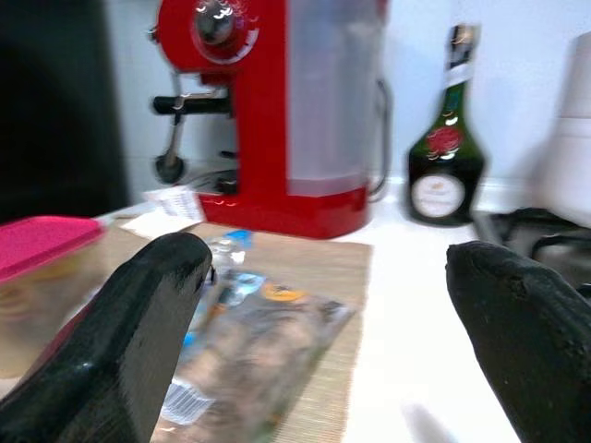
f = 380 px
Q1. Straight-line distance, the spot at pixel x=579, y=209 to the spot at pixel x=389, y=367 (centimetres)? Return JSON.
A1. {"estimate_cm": 23.6}

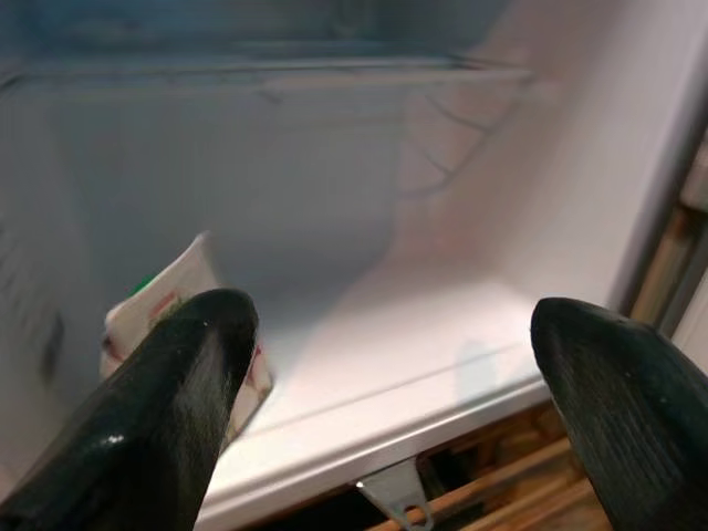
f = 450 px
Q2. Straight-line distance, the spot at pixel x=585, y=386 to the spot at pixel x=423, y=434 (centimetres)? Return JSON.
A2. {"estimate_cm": 23.0}

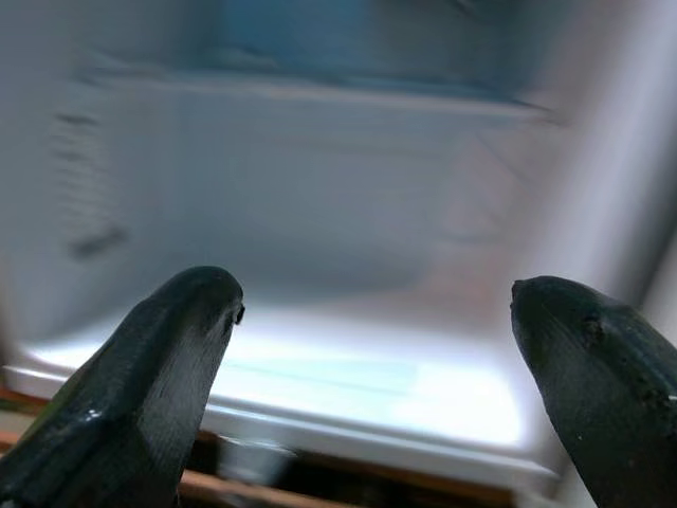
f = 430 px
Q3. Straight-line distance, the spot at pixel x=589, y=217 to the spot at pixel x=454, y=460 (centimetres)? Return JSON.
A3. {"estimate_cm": 17.1}

